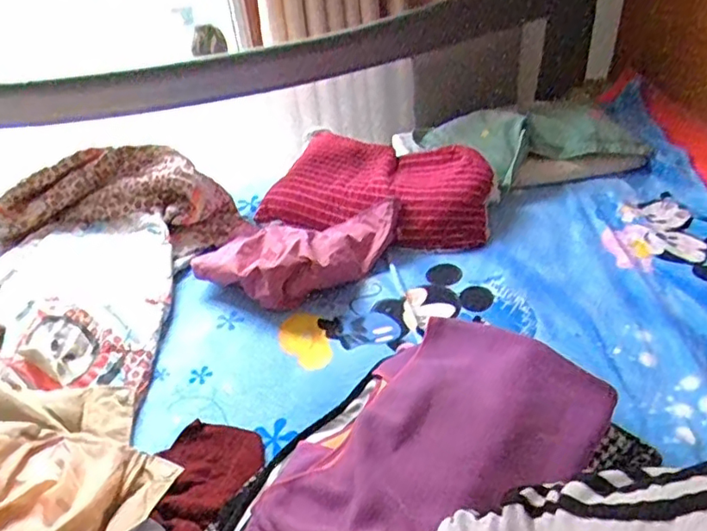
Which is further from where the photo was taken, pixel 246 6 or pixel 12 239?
pixel 246 6

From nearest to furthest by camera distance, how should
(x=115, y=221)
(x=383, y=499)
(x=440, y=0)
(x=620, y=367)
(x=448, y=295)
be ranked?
1. (x=383, y=499)
2. (x=620, y=367)
3. (x=448, y=295)
4. (x=115, y=221)
5. (x=440, y=0)

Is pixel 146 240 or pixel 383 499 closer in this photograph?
pixel 383 499

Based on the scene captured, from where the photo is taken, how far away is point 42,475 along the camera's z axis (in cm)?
70.4

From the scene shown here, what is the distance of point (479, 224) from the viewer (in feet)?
3.681

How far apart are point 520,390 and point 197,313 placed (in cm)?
56.5

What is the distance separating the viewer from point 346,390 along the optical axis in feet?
2.868

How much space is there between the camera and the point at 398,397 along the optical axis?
74.2 centimetres

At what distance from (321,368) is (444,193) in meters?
0.442

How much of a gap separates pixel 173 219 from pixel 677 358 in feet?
2.942

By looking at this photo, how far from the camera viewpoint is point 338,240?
104.3 cm

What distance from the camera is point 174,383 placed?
2.983 ft

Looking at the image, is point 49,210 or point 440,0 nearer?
point 49,210

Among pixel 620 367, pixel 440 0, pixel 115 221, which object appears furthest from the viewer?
pixel 440 0

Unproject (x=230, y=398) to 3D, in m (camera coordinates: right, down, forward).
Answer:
(-0.184, 0.199, 0.878)

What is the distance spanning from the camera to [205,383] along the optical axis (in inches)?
35.58

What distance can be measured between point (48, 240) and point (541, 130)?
39.94 inches

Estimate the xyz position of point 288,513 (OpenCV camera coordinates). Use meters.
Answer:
(-0.068, 0.261, 0.617)

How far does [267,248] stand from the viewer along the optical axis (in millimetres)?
1048

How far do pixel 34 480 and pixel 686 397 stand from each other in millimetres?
855

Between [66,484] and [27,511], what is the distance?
47 millimetres

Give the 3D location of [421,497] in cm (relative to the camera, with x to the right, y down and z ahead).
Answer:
(7.3, 25.1, 63.4)

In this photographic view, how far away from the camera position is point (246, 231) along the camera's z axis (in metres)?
1.163
